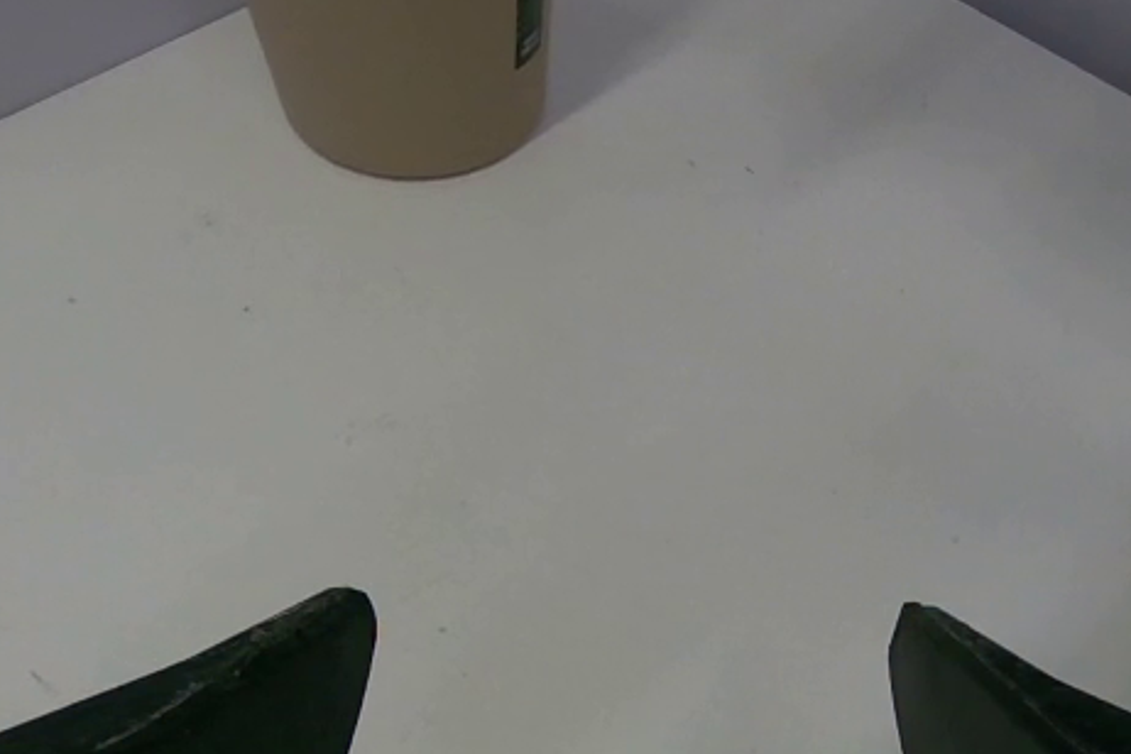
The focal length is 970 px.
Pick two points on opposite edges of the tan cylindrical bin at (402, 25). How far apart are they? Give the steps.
Actual span ≈ 14.8 cm
Edges: (265, 47), (547, 47)
Span in pixels = 547 - 265 = 282 px
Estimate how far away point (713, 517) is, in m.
0.460
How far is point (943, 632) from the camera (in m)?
0.126
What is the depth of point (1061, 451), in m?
0.503
